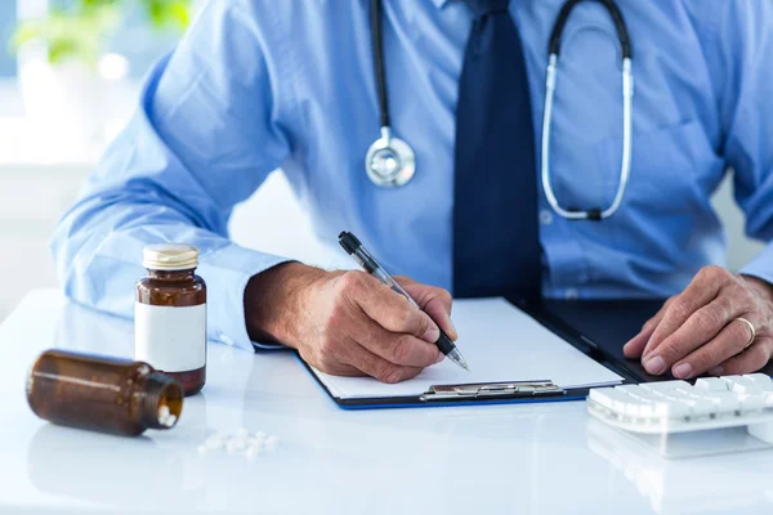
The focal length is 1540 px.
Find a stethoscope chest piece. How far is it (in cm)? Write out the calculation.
Location: (389, 161)
Opposite edges: (383, 128), (394, 187)
Size in pixels = √((394 - 383)² + (187 - 128)²) = 60 px
True size ≈ 5.4 cm
Depth = focal length × true size / size in pixels = 1540 × 5.4 / 60 = 138.6 cm
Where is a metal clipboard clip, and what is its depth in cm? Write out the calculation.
Location: (492, 390)
Opposite edges: (420, 397), (563, 389)
Size in pixels = √((563 - 420)² + (397 - 389)²) = 143 px
True size ≈ 9.5 cm
Depth = focal length × true size / size in pixels = 1540 × 9.5 / 143 = 102.3 cm
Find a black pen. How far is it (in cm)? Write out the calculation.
Location: (396, 287)
Opposite edges: (342, 233), (469, 368)
Size in pixels = √((469 - 342)² + (368 - 233)²) = 185 px
True size ≈ 12.9 cm
Depth = focal length × true size / size in pixels = 1540 × 12.9 / 185 = 107.4 cm
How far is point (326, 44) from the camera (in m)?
1.39
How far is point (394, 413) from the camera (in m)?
1.00
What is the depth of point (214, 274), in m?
1.18
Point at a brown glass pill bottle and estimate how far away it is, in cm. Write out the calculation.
Location: (102, 393)
Opposite edges: (27, 381), (182, 406)
Size in pixels = √((182 - 27)² + (406 - 381)²) = 157 px
True size ≈ 9.5 cm
Depth = focal length × true size / size in pixels = 1540 × 9.5 / 157 = 93.2 cm
